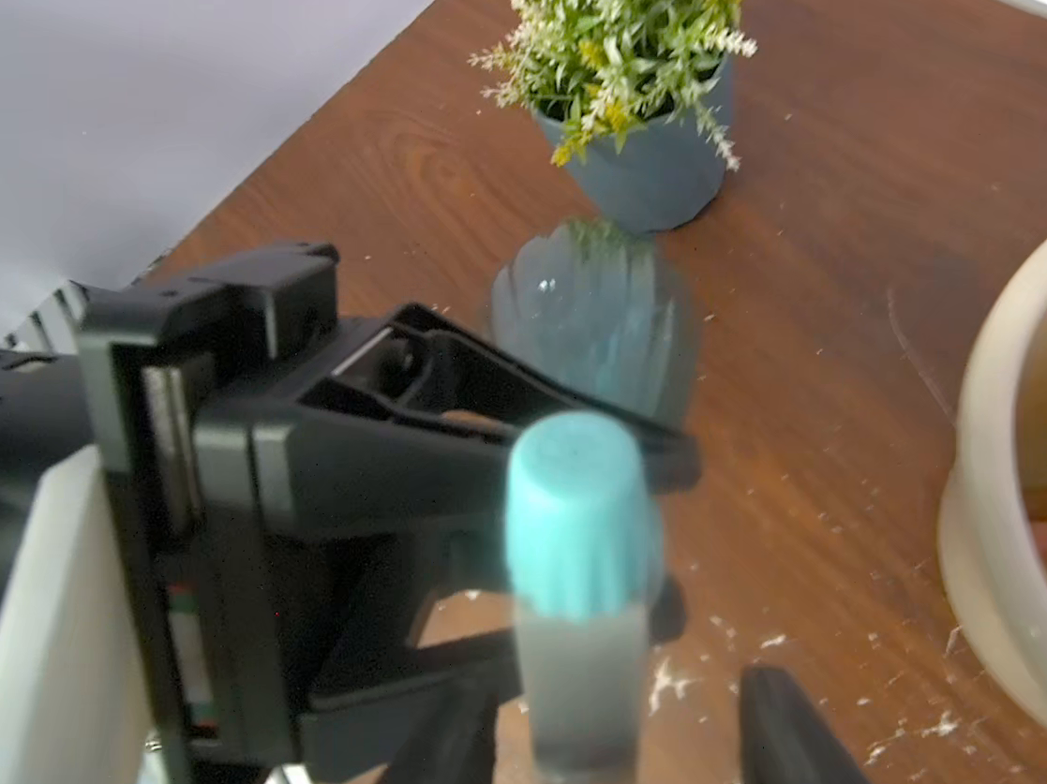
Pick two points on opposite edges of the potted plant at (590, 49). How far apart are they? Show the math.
Actual size ≈ 14.6 cm
Edge pixels: (499, 72), (739, 12)
Size in pixels = √((739 − 499)² + (72 − 12)²) = 247 px
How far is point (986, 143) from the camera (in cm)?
44.9
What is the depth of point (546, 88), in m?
0.384
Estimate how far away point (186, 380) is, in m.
0.105
